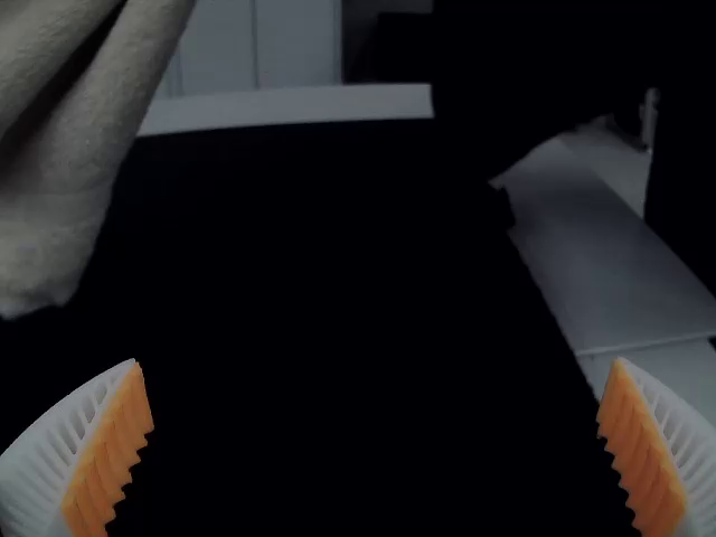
The estimated depth of the surface at (x=514, y=208) from the camera is 0.67 m.
The straight-line distance between the surface at (x=234, y=59) and the surface at (x=594, y=337) is 3.40 m.
Out of the surface at (x=612, y=318) and the surface at (x=278, y=75), the one further from the camera is the surface at (x=278, y=75).
The surface at (x=624, y=156) sits 3.15 m from the camera.
The surface at (x=234, y=59) lies at roughly 3.43 m from the camera.
From where the picture was taken, the surface at (x=278, y=46) is about 3.41 m away.
Seen from the camera, the surface at (x=594, y=337) lies at a depth of 0.47 m.
